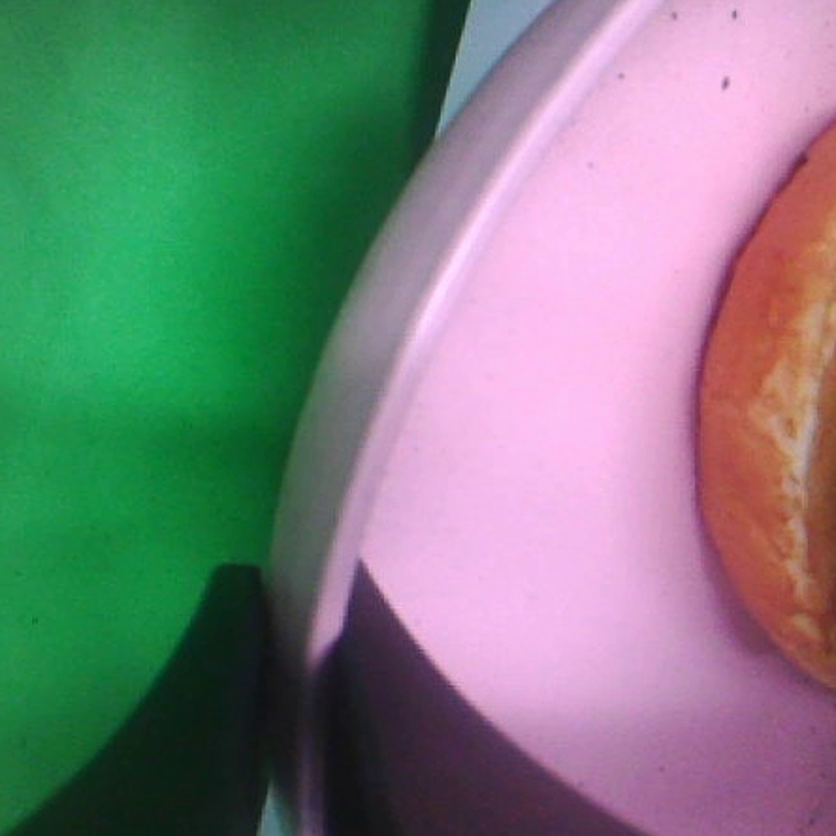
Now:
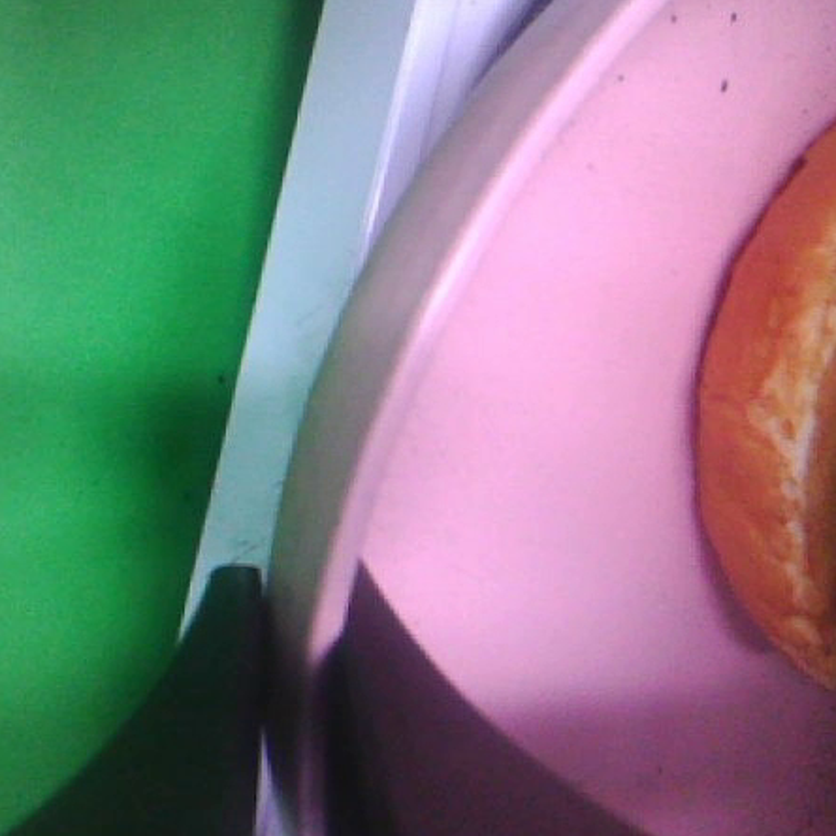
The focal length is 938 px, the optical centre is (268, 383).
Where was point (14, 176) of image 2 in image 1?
[197, 156]
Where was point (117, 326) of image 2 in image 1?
[274, 292]
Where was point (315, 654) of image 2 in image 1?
on the gripper
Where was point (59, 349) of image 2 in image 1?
[226, 310]
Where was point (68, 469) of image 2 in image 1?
[228, 417]
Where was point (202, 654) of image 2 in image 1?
on the gripper
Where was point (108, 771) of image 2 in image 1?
on the gripper
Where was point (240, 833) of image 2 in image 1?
on the gripper
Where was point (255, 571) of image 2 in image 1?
on the gripper
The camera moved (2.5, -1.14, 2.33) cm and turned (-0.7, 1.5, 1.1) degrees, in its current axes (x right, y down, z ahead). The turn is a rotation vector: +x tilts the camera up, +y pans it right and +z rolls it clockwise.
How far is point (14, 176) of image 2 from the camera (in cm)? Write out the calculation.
Match in image 1: (197, 156)
Lens distortion: small
With the camera's turn undone = (197, 156) rotated by (0.7, -1.5, -1.1) degrees = (168, 145)
Shift in x = 168 - 14 = 154 px
Pixels from centre = 168 - 268 = -100 px
Depth = (focal length * move right - pixels from centre * move ahead) / shift = (938 * 2.5 - (-100) * 2.33) / 154 = (2345 - (-233)) / 154 = 2578 / 154 = 16.7 cm
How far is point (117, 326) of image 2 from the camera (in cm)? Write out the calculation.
Match in image 1: (274, 292)
Lens distortion: small
With the camera's turn undone = (274, 292) rotated by (0.7, -1.5, -1.1) degrees = (248, 281)
Shift in x = 248 - 117 = 131 px
Pixels from centre = 248 - 268 = -20 px
Depth = (focal length * move right - pixels from centre * move ahead) / shift = (938 * 2.5 - (-20) * 2.33) / 131 = (2345 - (-46.6)) / 131 = 2391.6 / 131 = 18.3 cm
